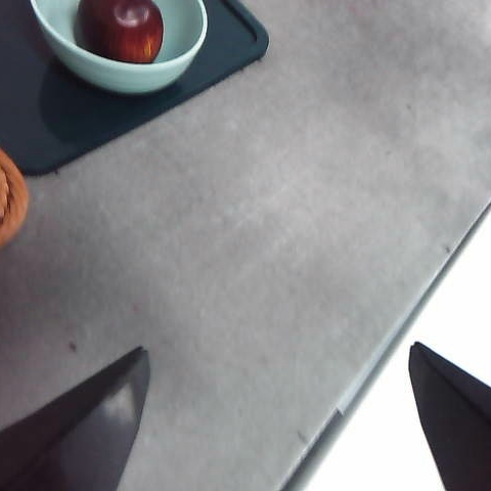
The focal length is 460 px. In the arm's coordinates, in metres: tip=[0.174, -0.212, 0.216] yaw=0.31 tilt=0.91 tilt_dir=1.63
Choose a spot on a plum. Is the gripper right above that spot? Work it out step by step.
Plum: at (121, 27)
Spot straight below the gripper: (184, 443)
Gap right in the image ≈ -0.080 m
Gap up in the image ≈ 0.262 m
Image right, in the arm's axes = (cos(yaw), sin(yaw)) = (cos(0.31), sin(0.31)) = (0.952, 0.305)
Image up, in the arm's axes = (-sin(yaw), cos(yaw)) = (-0.305, 0.952)
Move = gap right × image right + gap up × image up = -0.080 × (0.952, 0.305) + 0.262 × (-0.305, 0.952) = (-0.156, 0.225) m
Goal = tip + move = (0.174, -0.212) + (-0.156, 0.225) = (0.018, 0.013) m
Length of the move = √((-0.156)² + 0.225²) = 0.274 m
Lined up (within 0.02 m)? 0.274 ≥ 0.02, so no
